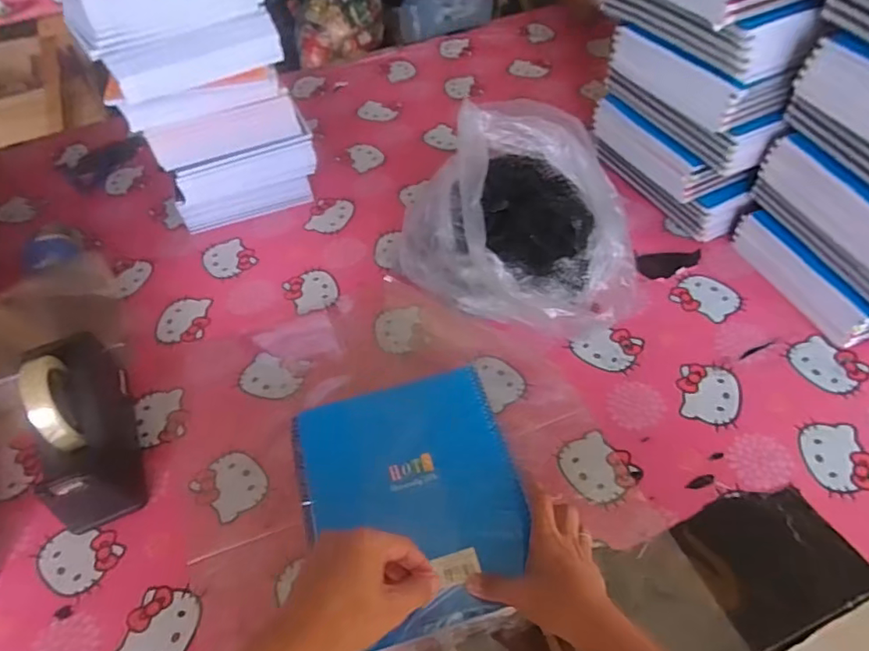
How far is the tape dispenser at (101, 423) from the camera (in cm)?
59.3
